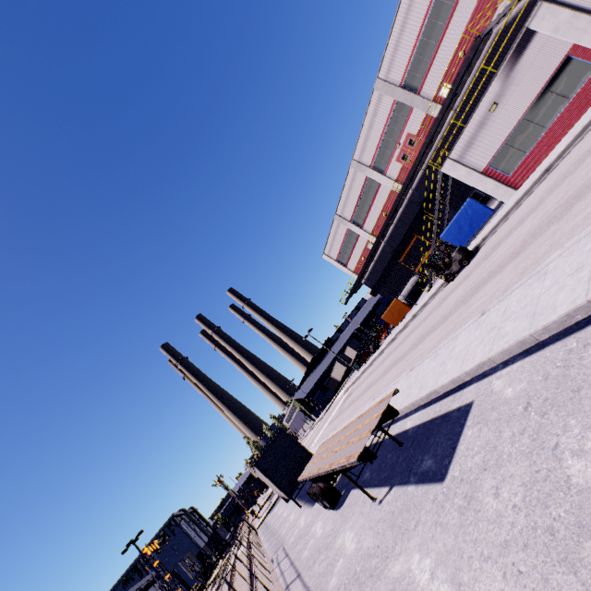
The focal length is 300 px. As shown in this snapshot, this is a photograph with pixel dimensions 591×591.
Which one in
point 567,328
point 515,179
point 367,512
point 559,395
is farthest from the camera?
point 515,179

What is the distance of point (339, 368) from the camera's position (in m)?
67.8

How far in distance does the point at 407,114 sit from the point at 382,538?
32.0 meters

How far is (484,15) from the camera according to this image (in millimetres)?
20969

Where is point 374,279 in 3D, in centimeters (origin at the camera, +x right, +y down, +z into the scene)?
(1172, -240, 4388)

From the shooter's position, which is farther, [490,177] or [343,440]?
[490,177]

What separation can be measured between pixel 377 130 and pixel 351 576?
33978 millimetres

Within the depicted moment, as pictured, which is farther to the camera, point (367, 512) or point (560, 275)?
point (367, 512)

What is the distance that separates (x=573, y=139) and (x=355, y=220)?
2598 cm

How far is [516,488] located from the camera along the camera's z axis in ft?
14.5

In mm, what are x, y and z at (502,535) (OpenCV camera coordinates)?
(2880, 3329, 4105)

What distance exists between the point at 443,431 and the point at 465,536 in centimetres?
332

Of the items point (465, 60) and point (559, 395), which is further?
point (465, 60)

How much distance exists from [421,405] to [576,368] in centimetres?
646

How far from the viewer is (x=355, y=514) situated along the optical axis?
31.7ft

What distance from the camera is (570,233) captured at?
8031mm

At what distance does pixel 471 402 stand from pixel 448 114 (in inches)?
1078

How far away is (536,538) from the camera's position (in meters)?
3.64

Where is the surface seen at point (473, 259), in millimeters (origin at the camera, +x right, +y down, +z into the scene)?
(11636, -2388, 19344)

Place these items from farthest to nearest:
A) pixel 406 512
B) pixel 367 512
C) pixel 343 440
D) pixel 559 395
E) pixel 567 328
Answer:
1. pixel 343 440
2. pixel 367 512
3. pixel 406 512
4. pixel 567 328
5. pixel 559 395

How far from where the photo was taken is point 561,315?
5.35 m

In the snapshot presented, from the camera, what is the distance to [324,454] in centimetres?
1194

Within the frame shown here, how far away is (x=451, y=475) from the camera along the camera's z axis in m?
6.19
